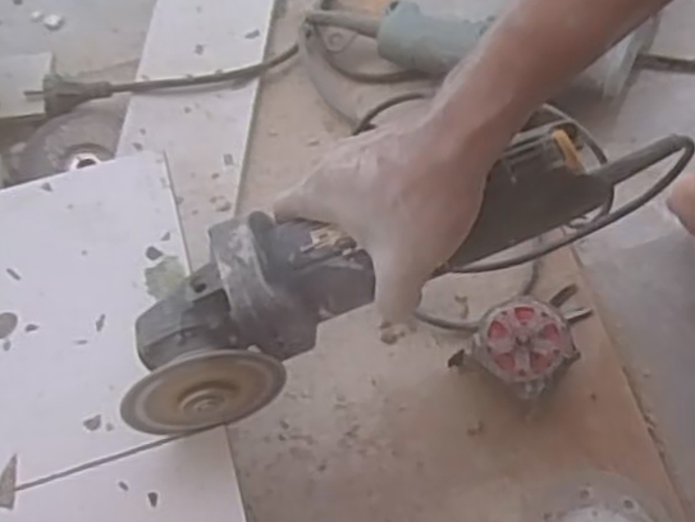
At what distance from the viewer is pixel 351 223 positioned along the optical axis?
447 mm

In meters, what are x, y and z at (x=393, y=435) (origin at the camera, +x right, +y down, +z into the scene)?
(0.032, 0.120, 0.588)

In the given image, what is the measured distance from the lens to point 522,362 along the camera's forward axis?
55.9 centimetres

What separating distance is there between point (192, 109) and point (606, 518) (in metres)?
0.444

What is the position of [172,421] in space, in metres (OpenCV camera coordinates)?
(-0.097, 0.089, 0.480)

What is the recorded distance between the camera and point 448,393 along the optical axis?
594 millimetres

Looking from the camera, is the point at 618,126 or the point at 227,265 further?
the point at 618,126

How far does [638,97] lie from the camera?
70.9 cm

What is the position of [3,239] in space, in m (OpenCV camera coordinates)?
(-0.218, -0.013, 0.562)

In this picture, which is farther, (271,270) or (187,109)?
(187,109)

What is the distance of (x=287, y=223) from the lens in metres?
0.482

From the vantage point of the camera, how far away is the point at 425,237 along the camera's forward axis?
0.426 meters

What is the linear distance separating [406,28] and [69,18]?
31.6 cm

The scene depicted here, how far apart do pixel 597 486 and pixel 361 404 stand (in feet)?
0.553

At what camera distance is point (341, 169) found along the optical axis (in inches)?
17.69

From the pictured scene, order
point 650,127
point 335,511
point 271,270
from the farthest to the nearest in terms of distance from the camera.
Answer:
point 650,127
point 335,511
point 271,270

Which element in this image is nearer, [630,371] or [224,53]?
[630,371]

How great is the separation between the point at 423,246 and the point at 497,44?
4.01 inches

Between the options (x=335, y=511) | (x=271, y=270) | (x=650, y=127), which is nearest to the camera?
(x=271, y=270)

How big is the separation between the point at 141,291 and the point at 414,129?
21.3 cm

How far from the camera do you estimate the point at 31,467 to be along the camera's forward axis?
0.494m

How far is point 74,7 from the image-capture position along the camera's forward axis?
2.671 feet

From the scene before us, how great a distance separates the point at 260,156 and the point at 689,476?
400mm
